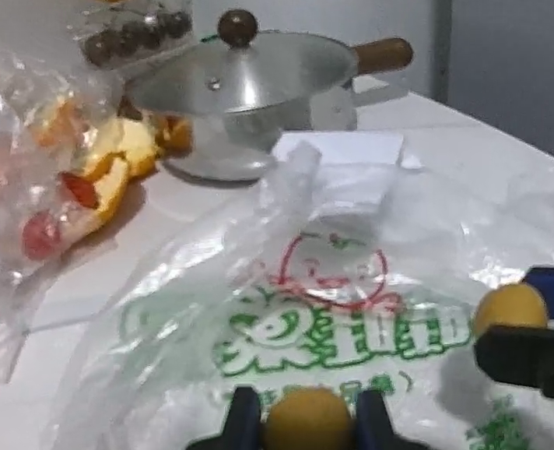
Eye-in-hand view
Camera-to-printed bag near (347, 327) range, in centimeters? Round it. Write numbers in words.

Twenty-two centimetres

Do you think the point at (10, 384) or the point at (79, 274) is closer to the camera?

The point at (10, 384)

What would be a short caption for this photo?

Cluttered white tabletop with cookware and plastic bags

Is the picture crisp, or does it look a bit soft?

It looks a bit soft and grainy, with fine details smeared.

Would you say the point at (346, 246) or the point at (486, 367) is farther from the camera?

The point at (346, 246)

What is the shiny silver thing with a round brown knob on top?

A lidded metal pot

